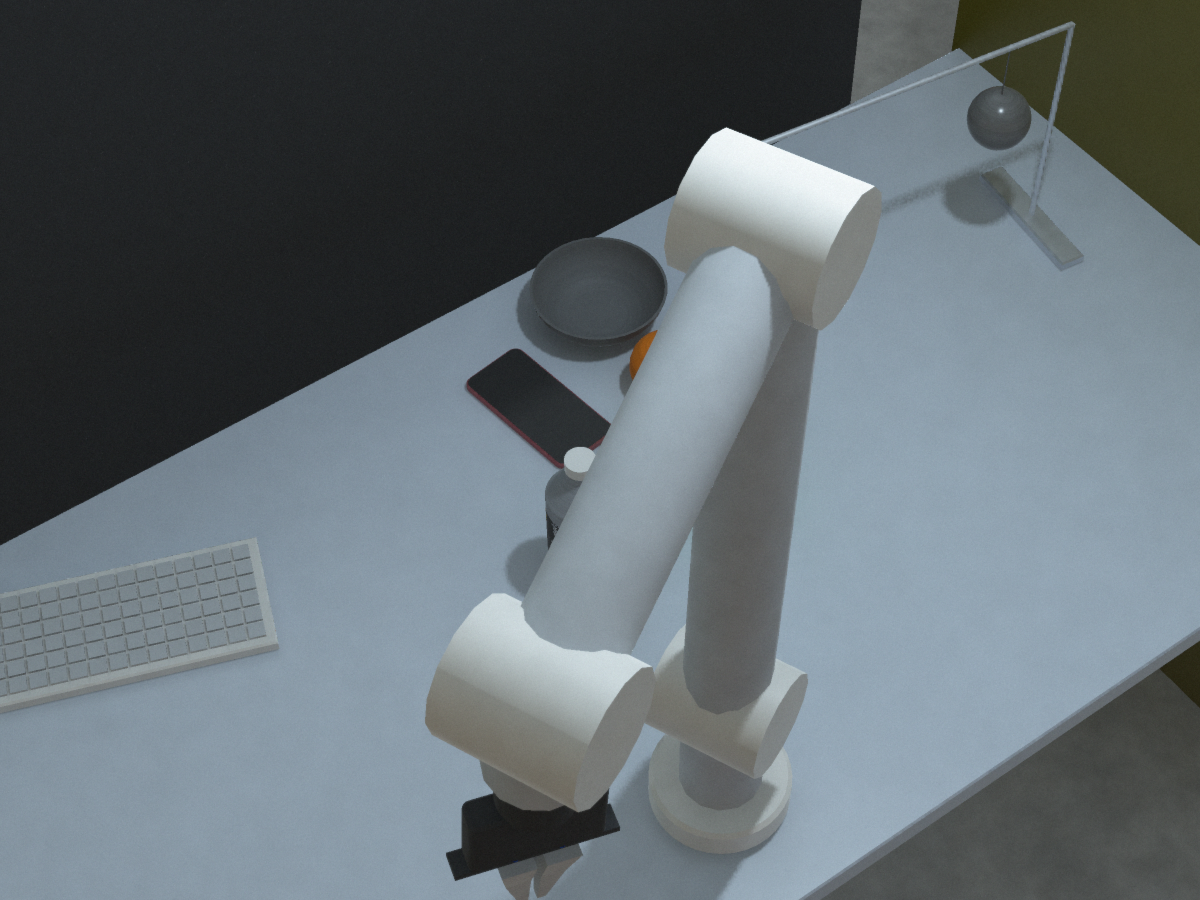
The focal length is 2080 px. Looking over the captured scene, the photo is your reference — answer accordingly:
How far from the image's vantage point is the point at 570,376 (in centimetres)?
221.5

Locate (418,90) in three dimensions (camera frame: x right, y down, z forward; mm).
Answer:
(-201, -399, 2309)

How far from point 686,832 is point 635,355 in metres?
0.536

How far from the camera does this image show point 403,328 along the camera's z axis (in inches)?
101.44

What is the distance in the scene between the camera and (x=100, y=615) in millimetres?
2019

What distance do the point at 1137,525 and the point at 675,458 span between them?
0.940 meters

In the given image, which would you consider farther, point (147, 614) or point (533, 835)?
point (147, 614)

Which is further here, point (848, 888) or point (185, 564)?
point (848, 888)

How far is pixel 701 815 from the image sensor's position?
6.086 ft

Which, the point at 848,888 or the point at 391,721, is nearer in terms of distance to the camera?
the point at 391,721

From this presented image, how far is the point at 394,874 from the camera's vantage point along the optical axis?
1862mm

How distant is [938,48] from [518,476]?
1744mm

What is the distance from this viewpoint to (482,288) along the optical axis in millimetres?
2618

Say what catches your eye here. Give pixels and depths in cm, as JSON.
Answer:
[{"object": "bowl", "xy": [598, 291], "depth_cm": 228.3}, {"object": "keyboard", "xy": [133, 624], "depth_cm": 200.9}]

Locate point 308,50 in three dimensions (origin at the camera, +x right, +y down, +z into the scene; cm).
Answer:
(-30.4, -41.7, 217.1)

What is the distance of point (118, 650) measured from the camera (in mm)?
1991

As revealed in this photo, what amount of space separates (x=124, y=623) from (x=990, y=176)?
1.086 metres

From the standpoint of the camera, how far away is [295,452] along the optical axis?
2.157 metres
